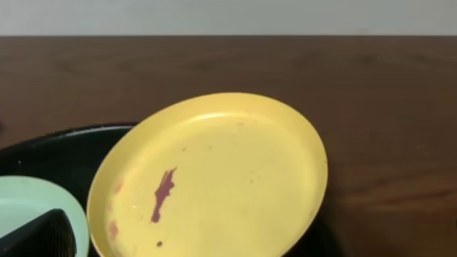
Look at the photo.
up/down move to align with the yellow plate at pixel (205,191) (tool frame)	down by 13 centimetres
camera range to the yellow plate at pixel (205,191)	32 centimetres
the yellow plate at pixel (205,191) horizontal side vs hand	left
